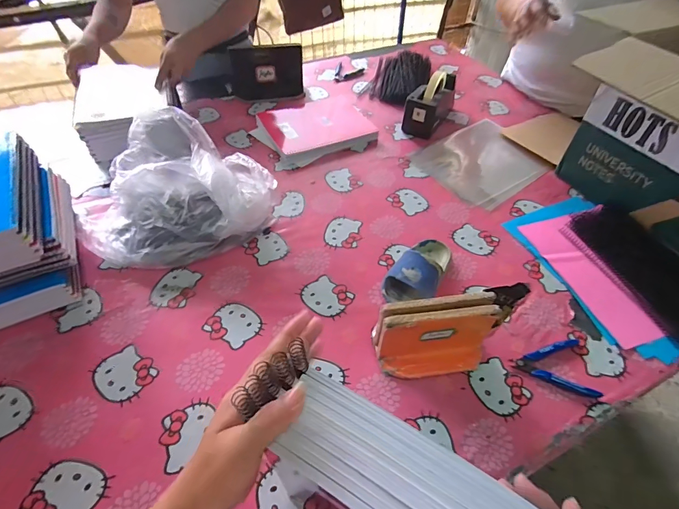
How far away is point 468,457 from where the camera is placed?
46.7 cm

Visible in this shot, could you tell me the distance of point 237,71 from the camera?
1.070 m

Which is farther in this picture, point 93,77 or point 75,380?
point 93,77

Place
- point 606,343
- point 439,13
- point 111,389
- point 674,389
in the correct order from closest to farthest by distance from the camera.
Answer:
point 111,389 < point 606,343 < point 674,389 < point 439,13

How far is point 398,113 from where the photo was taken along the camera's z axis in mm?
1028

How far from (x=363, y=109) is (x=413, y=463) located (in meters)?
0.961

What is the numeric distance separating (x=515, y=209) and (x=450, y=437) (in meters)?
0.513

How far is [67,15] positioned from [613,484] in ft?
8.480

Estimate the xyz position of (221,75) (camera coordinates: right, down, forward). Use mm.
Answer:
(-360, -544, 1117)

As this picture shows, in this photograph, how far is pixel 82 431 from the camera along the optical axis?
1.579 feet

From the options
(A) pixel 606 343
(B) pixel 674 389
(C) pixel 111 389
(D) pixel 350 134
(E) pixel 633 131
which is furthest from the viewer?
(B) pixel 674 389

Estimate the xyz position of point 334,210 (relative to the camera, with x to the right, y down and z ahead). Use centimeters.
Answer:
(-1.0, -9.3, 76.6)

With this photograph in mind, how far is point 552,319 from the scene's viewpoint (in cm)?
60.9

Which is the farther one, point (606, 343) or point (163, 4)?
point (163, 4)

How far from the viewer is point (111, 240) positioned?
660mm

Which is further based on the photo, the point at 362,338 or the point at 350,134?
the point at 350,134

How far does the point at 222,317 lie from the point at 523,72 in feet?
3.564

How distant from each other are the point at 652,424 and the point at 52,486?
5.714 ft

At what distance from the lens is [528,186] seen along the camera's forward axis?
85.1cm

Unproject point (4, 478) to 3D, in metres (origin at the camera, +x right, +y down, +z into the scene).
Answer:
(-0.406, 0.271, 0.446)

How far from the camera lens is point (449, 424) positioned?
19.71 inches

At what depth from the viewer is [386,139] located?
943 mm

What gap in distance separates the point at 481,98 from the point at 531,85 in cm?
13.9
